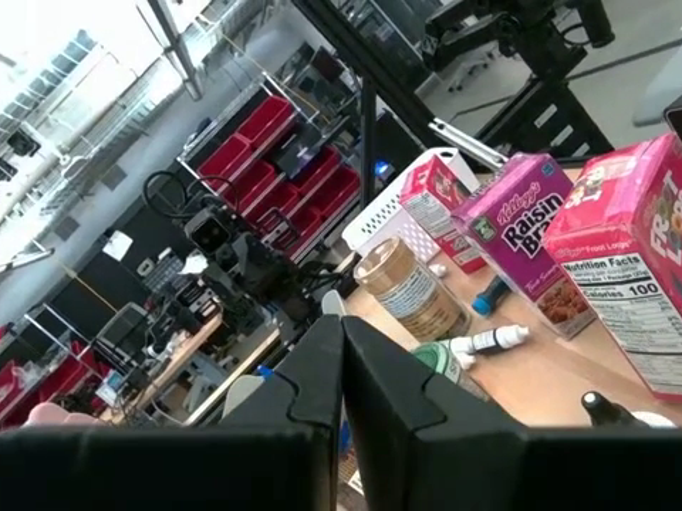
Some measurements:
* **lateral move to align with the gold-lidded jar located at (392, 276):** Right: 7.3 cm.
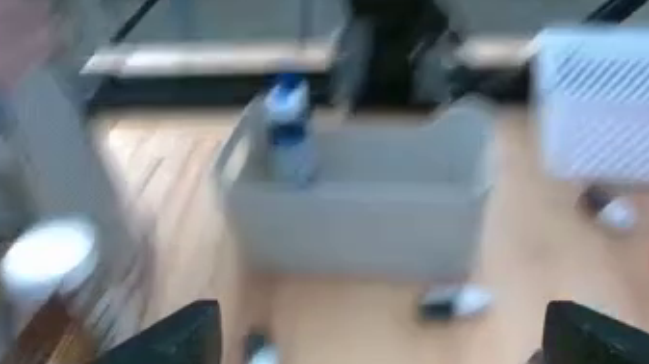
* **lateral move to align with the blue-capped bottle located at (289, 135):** Left: 4.4 cm.
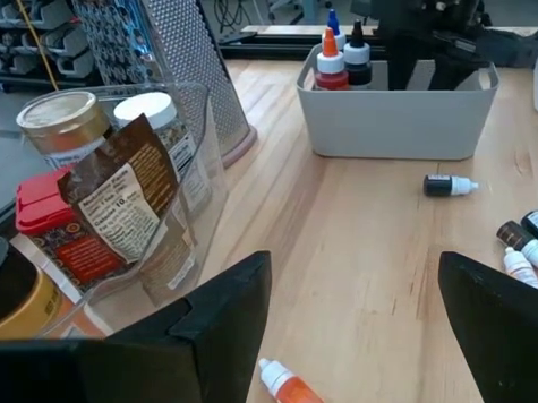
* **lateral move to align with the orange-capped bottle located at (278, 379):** Left: 3.8 cm.
